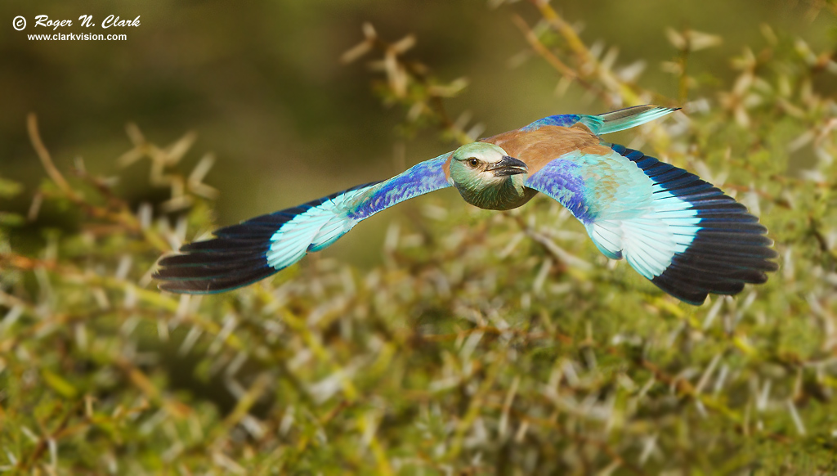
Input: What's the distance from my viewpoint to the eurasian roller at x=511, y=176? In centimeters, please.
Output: about 88.3cm
